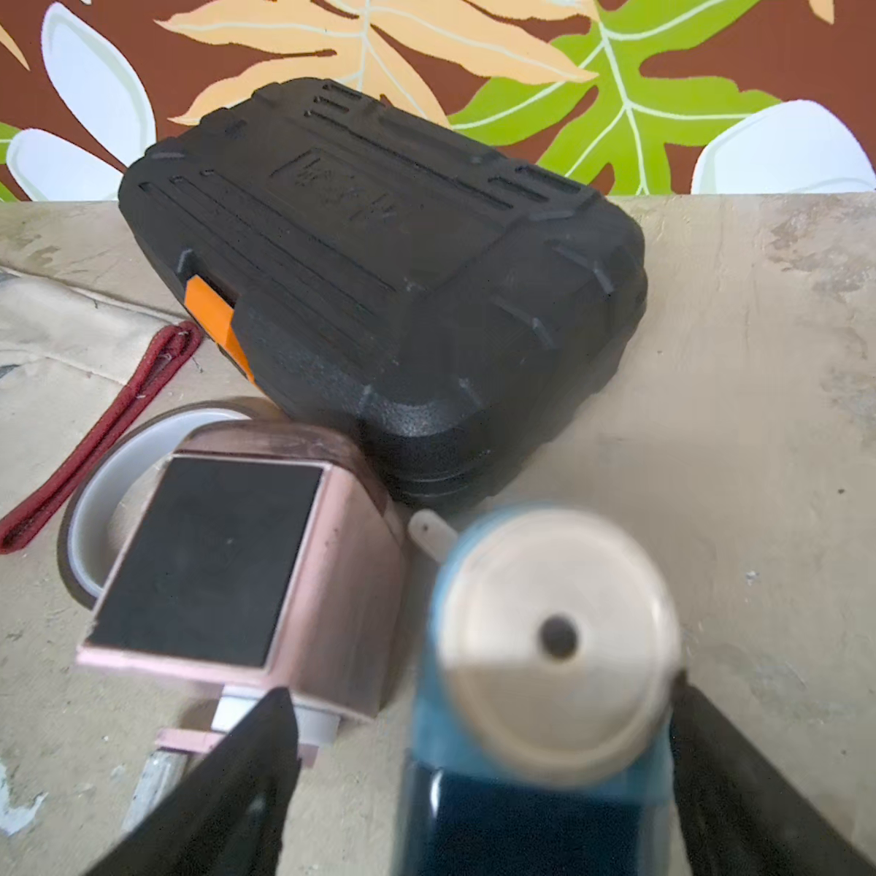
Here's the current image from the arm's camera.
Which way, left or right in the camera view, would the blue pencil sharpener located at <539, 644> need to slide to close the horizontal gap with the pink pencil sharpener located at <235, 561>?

Left.

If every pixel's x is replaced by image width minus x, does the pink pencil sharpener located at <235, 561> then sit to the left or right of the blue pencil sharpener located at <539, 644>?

Right.

